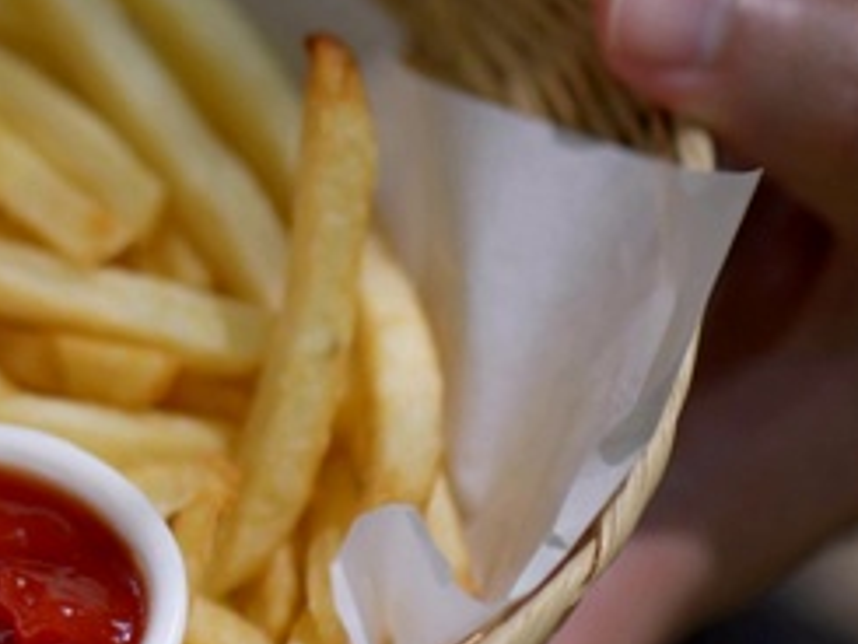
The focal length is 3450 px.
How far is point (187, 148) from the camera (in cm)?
51.8
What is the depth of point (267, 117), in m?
0.53
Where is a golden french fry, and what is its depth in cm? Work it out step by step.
Location: (306, 323)
Edges: (243, 582), (348, 50)
Size in the image = sqrt((348 - 243)^2 + (582 - 50)^2) = 542 px
Physical size: about 7.6 cm
Distance = focal length * physical size / size in the image = 3450 * 7.6 / 542 = 48.4 cm
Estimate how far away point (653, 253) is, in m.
0.49
